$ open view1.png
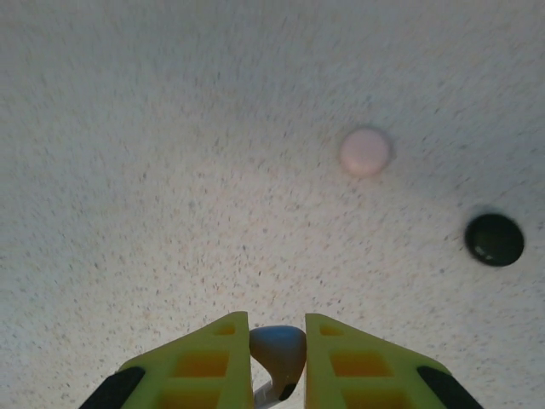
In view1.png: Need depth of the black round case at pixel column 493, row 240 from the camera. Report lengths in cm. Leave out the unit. 29.5
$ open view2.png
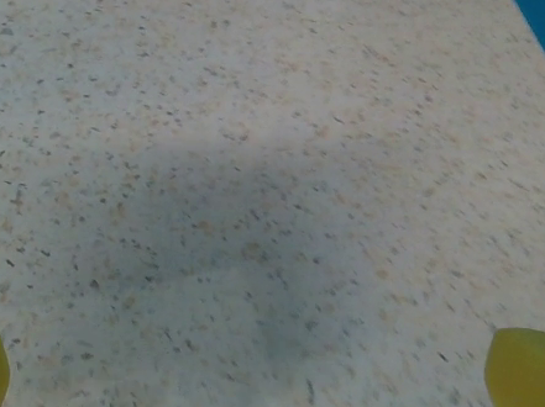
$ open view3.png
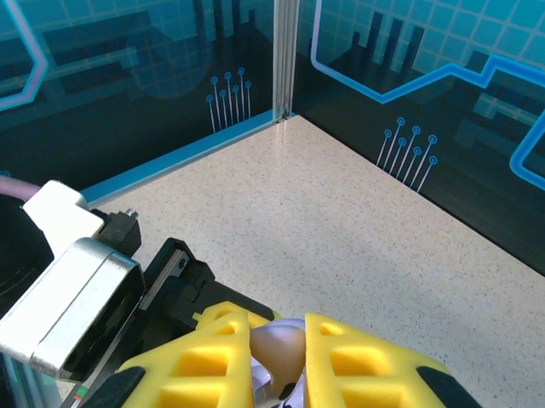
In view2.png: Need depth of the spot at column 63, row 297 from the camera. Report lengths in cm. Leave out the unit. 16.7
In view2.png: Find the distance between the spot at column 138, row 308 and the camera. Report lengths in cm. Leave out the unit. 17.3
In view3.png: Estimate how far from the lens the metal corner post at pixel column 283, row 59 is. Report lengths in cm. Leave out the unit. 82.4
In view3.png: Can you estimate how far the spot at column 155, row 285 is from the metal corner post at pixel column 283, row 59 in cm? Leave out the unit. 77.1
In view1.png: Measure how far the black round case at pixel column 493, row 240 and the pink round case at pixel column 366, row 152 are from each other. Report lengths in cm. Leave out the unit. 13.8
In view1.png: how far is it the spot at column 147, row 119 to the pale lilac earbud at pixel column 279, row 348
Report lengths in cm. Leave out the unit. 35.4
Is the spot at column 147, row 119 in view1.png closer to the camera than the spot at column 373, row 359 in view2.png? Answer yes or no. no
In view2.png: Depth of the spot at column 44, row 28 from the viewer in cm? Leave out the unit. 20.5
